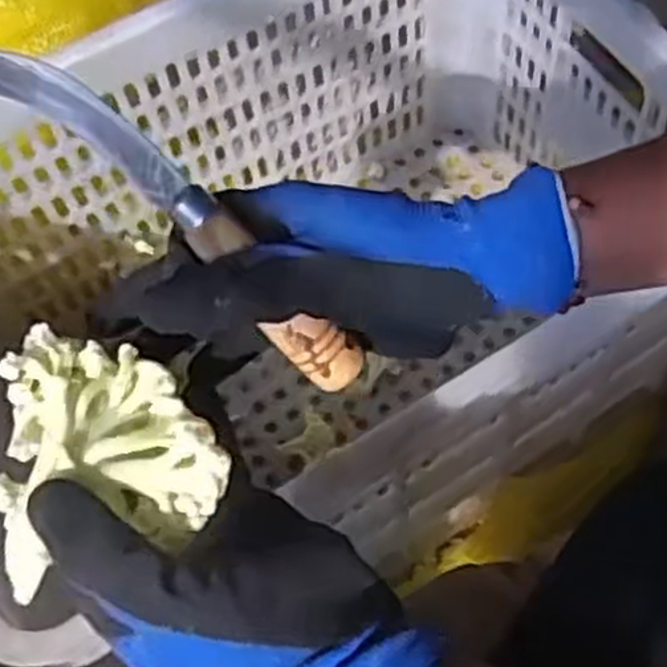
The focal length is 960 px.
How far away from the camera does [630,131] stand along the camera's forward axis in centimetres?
69.8

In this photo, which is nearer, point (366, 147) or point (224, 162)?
point (224, 162)

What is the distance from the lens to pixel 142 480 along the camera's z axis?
36.2 centimetres

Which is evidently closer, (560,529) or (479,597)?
(479,597)

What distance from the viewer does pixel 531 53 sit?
2.526ft

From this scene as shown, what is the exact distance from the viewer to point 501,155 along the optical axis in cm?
90.3

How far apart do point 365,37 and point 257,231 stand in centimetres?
48.0

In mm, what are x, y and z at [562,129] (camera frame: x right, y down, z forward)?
(193, -172, 787)

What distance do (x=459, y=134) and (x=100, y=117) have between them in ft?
2.132

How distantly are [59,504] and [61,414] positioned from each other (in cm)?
3.3

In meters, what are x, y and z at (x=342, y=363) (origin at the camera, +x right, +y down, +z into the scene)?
(0.004, 0.012, 0.378)

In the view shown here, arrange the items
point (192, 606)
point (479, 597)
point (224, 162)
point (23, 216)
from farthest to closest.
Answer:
point (224, 162) > point (23, 216) > point (479, 597) > point (192, 606)

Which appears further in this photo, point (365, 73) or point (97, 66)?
point (365, 73)

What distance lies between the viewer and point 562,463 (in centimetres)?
76.6

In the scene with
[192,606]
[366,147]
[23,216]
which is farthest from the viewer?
[366,147]

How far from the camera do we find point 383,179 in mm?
918

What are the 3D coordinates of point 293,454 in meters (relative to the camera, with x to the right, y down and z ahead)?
(-0.020, 0.061, 0.496)

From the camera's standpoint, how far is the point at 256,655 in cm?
33.3

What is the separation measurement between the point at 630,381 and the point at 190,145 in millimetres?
403

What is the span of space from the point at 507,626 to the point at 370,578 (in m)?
0.055

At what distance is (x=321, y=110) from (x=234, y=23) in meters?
0.129

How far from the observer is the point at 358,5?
75.8cm

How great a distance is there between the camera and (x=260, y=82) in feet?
2.502
